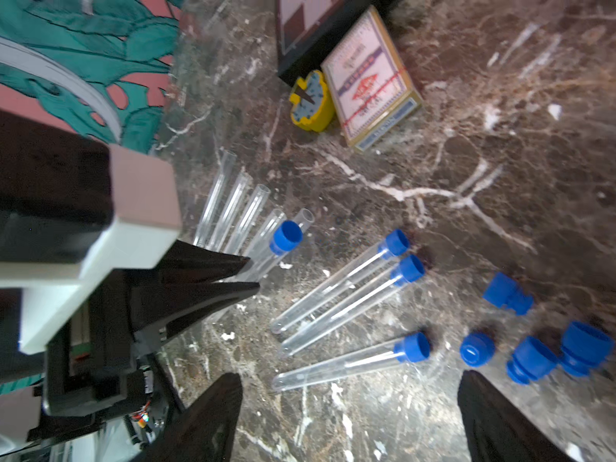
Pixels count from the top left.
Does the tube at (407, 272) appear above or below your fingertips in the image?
Above.

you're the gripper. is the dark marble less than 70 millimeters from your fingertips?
Nope.

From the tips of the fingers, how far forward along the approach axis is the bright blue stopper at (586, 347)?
19 millimeters.

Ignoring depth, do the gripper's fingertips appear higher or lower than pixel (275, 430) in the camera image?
Higher.

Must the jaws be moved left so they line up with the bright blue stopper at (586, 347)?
Nope.

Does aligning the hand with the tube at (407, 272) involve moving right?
Yep.

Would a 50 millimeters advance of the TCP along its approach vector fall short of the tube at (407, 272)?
Yep.

